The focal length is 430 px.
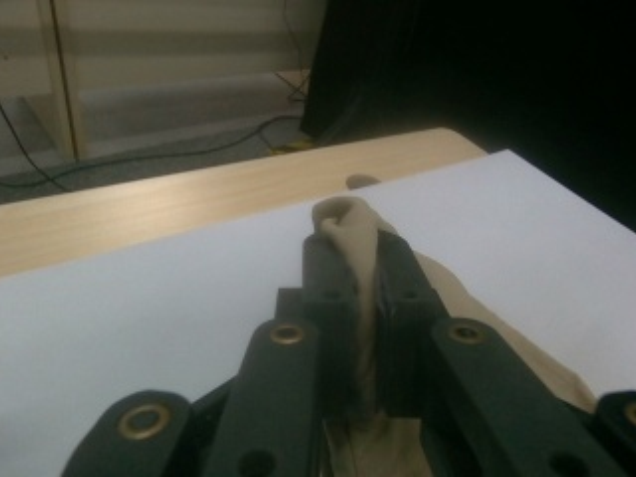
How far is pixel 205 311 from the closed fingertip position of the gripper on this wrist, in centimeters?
19.9

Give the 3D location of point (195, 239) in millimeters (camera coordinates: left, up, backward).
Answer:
(96, -1, -336)

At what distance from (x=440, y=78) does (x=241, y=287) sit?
1.247 meters

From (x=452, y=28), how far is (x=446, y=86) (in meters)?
0.163

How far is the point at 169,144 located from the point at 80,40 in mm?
451

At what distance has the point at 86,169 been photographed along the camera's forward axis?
1350 mm

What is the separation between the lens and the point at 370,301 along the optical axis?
9.1 centimetres

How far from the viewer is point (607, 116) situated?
3.336 feet

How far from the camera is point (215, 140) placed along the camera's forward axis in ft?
5.434

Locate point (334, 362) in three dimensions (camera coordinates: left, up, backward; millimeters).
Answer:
(-3, -23, -82)

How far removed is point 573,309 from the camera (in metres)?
0.383

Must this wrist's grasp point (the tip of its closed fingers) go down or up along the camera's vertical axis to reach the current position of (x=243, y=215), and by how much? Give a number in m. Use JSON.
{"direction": "up", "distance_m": 0.029}

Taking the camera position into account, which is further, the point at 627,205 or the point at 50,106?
the point at 50,106

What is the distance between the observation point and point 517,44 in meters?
1.143

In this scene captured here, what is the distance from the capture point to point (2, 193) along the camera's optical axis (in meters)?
1.181

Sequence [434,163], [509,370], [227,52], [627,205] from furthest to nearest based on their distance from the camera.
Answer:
1. [227,52]
2. [627,205]
3. [434,163]
4. [509,370]

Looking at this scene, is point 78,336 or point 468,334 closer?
point 468,334

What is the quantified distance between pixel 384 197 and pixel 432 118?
1083mm

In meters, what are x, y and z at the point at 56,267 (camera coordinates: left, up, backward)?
(0.176, -0.019, -0.286)

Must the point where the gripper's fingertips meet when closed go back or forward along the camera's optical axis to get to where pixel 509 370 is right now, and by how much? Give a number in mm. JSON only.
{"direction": "back", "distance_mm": 50}

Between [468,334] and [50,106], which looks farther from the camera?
[50,106]

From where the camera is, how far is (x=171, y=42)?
1328mm

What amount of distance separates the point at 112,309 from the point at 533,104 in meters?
1.193

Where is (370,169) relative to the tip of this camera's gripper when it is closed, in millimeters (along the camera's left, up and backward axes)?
(-55, 89, -404)

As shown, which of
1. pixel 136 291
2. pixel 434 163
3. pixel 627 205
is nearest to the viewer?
pixel 136 291

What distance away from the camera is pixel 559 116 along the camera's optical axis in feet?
3.625

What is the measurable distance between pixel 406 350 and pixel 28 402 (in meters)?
0.228
